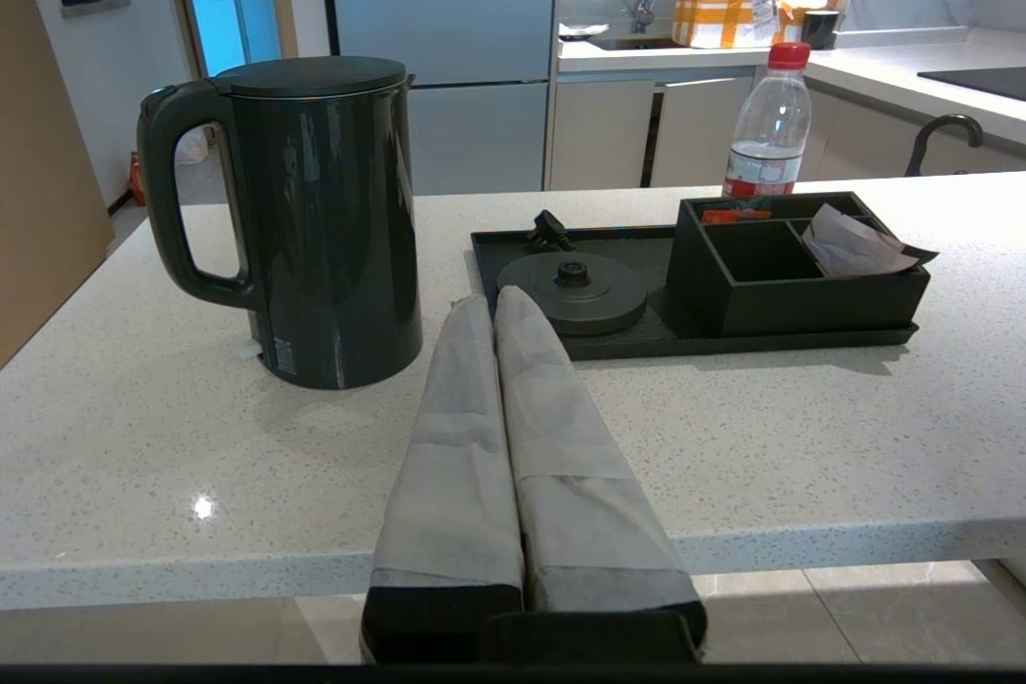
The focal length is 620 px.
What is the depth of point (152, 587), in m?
0.371
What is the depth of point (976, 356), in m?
0.509
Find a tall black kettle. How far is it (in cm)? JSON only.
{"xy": [320, 218], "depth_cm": 41.8}
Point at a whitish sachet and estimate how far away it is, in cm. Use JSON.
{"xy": [847, 246], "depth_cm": 50.4}
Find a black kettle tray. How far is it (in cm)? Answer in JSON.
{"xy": [776, 336], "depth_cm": 51.6}
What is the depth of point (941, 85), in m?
1.382
